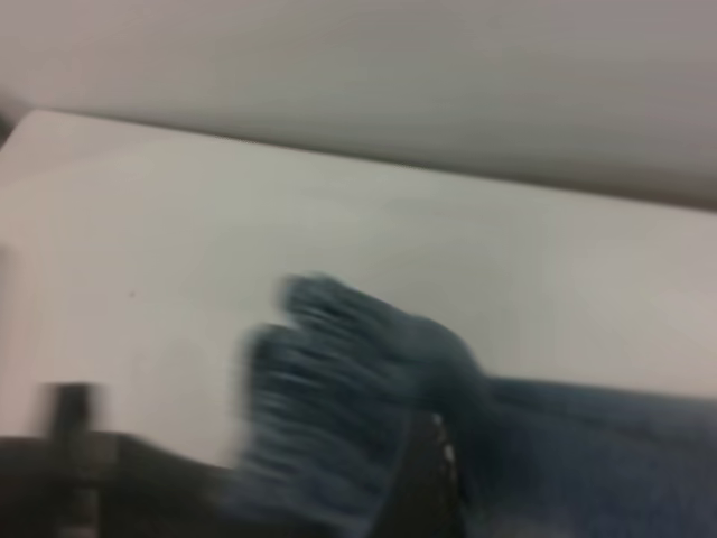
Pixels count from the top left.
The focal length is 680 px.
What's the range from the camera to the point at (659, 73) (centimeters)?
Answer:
The point at (659, 73) sits about 41.7 centimeters away.
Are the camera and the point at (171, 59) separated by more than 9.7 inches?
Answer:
yep
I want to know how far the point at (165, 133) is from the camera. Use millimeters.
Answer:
About 727 millimeters.
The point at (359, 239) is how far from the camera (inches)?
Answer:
Looks like 21.0 inches.
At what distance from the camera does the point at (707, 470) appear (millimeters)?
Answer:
Estimated at 348 millimeters.
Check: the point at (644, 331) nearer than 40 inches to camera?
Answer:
yep
